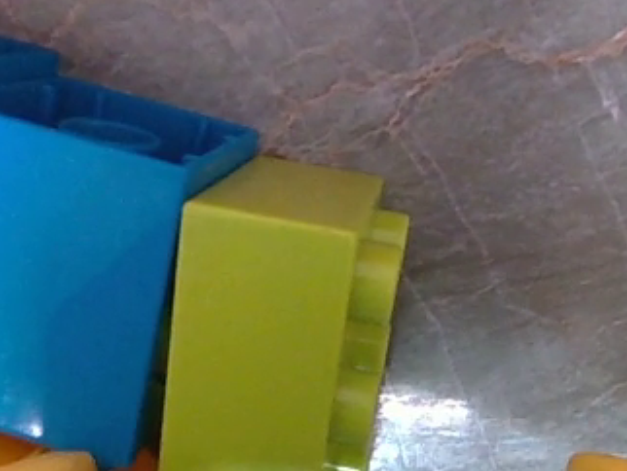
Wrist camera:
For this image, determine the depth of the lime green brick near (265, 405).
A: 0.133 metres B: 0.085 metres C: 0.208 metres D: 0.326 metres
-> B
I'm trying to tell which is farther from the camera, point (10, 394) or point (88, 74).
A: point (88, 74) B: point (10, 394)
-> A
Can you see whether point (59, 195) or point (495, 388) is farther from the camera?
A: point (59, 195) B: point (495, 388)
-> B
